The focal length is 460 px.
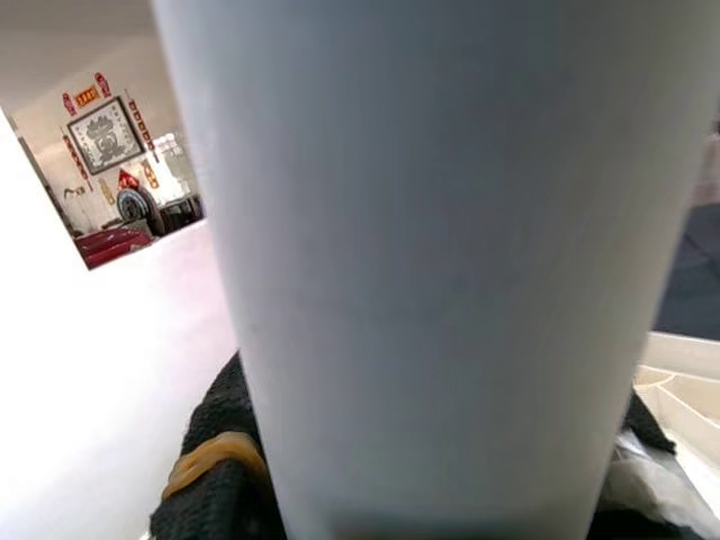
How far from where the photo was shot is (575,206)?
47 mm

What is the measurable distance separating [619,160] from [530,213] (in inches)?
0.41

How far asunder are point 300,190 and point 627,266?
3.8cm

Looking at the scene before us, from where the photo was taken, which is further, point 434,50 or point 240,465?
point 240,465

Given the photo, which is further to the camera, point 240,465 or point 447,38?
point 240,465

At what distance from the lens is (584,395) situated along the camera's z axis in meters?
0.057

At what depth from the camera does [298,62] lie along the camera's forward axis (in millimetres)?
45

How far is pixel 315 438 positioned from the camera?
60mm

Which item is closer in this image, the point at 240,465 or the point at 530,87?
the point at 530,87

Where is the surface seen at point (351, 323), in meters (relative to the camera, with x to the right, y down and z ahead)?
(-0.001, 0.007, 0.052)

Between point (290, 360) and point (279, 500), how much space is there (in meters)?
0.024

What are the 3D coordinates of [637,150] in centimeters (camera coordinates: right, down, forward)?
(2.8, -1.2, 4.7)

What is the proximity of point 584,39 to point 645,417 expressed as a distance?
58 millimetres

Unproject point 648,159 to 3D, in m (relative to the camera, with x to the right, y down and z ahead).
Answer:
(0.030, -0.011, 0.047)

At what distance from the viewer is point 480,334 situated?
51 mm

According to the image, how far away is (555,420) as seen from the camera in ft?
0.186

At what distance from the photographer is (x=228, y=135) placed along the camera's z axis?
0.051m

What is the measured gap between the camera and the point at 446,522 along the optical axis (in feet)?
0.201

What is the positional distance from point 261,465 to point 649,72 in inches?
2.69

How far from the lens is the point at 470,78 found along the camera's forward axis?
4.4 centimetres

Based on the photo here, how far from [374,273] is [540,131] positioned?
2.2cm
